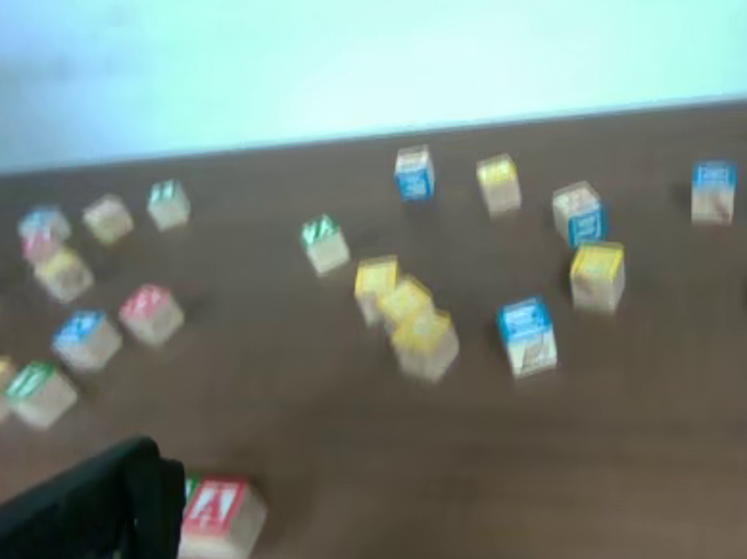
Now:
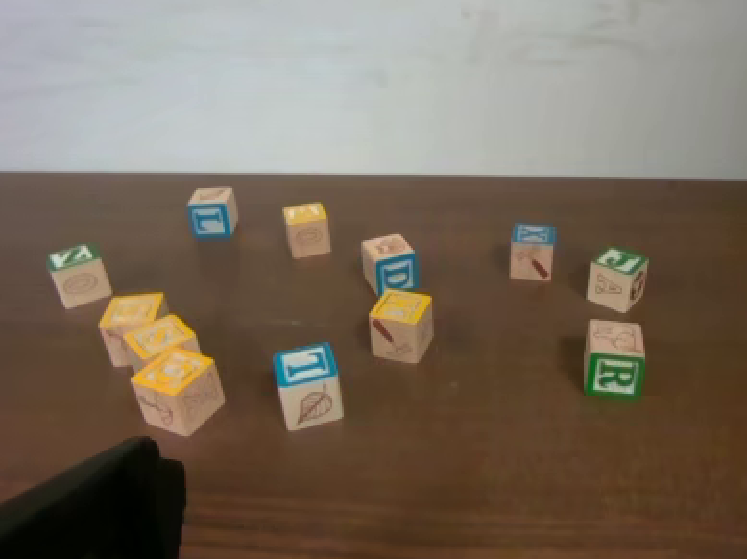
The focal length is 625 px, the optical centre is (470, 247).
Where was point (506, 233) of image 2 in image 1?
[684, 173]
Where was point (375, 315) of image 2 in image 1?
[575, 273]
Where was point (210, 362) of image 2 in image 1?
[447, 321]
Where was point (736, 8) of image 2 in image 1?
out of view
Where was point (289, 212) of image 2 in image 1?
[481, 172]
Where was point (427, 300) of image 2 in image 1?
[619, 253]
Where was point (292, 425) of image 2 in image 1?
[518, 371]
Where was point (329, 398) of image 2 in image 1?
[546, 348]
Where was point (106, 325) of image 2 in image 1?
[360, 292]
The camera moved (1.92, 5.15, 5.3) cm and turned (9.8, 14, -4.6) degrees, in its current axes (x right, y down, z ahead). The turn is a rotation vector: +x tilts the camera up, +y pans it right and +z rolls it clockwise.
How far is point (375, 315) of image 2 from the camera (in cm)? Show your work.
In image 1: (575, 273)
Lens distortion: small
Without the rotation = (575, 273) rotated by (-9.8, -14, 4.6) degrees = (415, 384)
Disparity in y = 384 − 315 = 69 px
Pixels from centre = 384 − 247 = 137 px
Depth = (focal length × move down − pixels from centre × move ahead) / disparity = (625 × 5.15 − 137 × 5.3) / 69 = (3218.75 − 726.1) / 69 = 2492.65 / 69 = 36.1 cm
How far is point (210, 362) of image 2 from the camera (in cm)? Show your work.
In image 1: (447, 321)
Lens distortion: small
Without the rotation = (447, 321) rotated by (-9.8, -14, 4.6) degrees = (274, 430)
Disparity in y = 430 − 362 = 68 px
Pixels from centre = 430 − 247 = 183 px
Depth = (focal length × move down − pixels from centre × move ahead) / disparity = (625 × 5.15 − 183 × 5.3) / 68 = (3218.75 − 969.9) / 68 = 2248.85 / 68 = 33.1 cm
